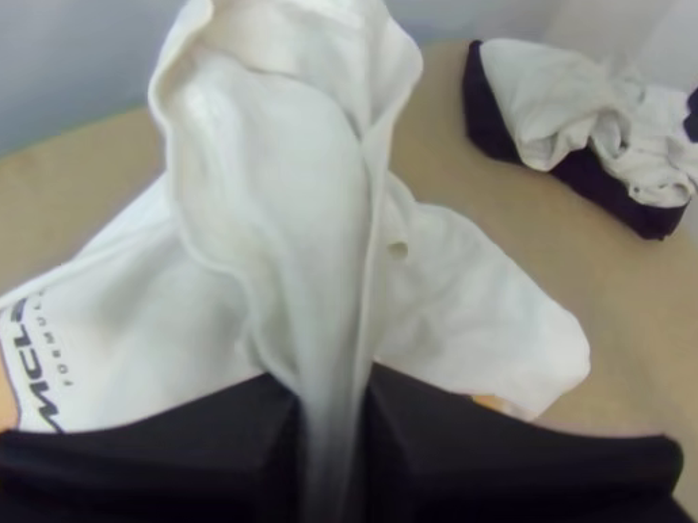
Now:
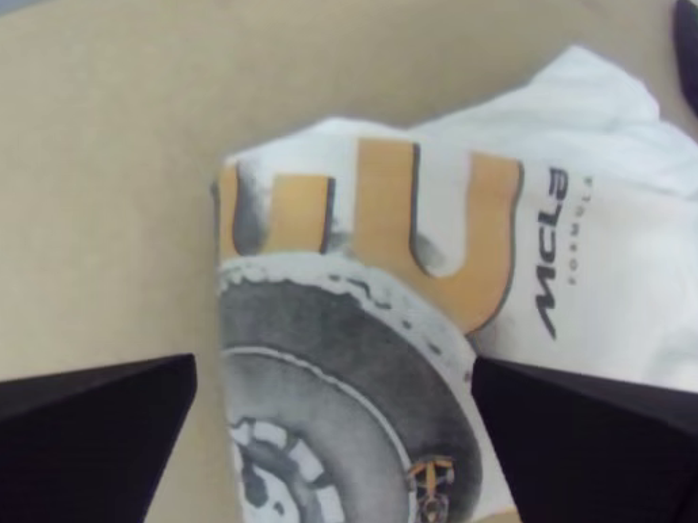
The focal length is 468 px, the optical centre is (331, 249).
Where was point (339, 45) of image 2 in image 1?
[116, 200]
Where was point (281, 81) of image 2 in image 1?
[75, 240]
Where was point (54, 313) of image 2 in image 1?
out of view
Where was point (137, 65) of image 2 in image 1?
out of view
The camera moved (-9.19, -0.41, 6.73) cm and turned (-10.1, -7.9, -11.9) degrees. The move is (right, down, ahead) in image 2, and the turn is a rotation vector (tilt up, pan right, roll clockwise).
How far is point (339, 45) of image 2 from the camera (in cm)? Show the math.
Same point in image 1: (116, 200)
Lens distortion: too large to triangulate
Estimated depth: about 22.2 cm
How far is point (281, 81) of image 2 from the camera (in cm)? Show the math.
Same point in image 1: (75, 240)
Lens distortion: too large to triangulate
Estimated depth: about 21.0 cm
